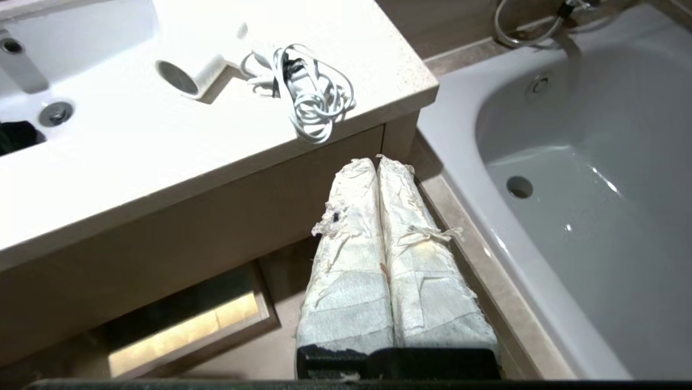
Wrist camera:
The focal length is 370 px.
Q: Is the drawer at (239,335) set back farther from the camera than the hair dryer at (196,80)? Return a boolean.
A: true
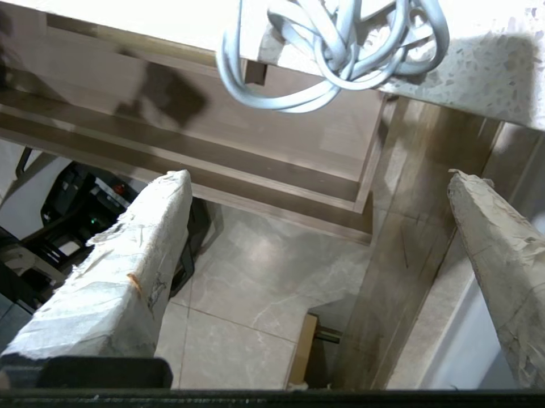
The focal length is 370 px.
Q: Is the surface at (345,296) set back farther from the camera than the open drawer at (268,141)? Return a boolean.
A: true
